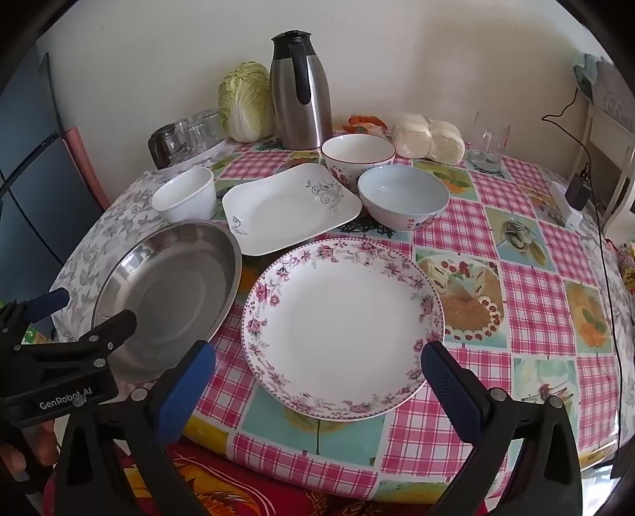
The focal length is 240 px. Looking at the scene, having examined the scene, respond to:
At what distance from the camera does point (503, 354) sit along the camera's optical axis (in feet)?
0.603

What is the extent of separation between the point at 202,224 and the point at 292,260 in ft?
0.486

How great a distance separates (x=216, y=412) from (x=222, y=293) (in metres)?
0.132

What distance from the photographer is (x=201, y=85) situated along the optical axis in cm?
54.1

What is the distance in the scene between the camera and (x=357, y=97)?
20.43 inches

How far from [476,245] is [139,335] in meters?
0.452

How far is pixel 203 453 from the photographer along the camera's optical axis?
0.159m

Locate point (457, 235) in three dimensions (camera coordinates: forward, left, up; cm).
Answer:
(28.8, -19.0, 5.0)

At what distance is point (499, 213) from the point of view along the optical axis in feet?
1.001

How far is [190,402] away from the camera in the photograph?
7.6 centimetres

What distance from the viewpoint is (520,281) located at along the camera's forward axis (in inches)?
9.03

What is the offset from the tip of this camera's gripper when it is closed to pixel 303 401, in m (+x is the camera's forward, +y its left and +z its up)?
(0.042, 0.012, -0.064)

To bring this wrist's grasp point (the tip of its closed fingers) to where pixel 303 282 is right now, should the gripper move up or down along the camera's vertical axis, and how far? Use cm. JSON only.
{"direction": "up", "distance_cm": 2.7}

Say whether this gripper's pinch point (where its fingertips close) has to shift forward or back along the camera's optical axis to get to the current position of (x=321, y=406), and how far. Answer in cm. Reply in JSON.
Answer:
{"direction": "forward", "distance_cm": 4.1}

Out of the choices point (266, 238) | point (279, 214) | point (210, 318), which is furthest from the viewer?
point (279, 214)

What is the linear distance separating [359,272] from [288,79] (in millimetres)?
409

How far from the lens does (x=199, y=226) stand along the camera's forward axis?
306mm

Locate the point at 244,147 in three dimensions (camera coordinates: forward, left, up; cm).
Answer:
(53.8, 18.1, 31.7)

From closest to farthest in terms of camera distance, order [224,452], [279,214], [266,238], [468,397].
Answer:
[468,397] → [224,452] → [266,238] → [279,214]

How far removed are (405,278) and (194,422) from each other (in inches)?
9.92

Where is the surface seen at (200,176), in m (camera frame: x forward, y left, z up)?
(0.362, 0.200, 0.166)

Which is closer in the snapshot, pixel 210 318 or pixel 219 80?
pixel 210 318

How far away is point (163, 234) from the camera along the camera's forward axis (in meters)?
0.312

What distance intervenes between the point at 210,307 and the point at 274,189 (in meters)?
0.211

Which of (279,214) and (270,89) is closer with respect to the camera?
(279,214)

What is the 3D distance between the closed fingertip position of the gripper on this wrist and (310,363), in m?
0.087
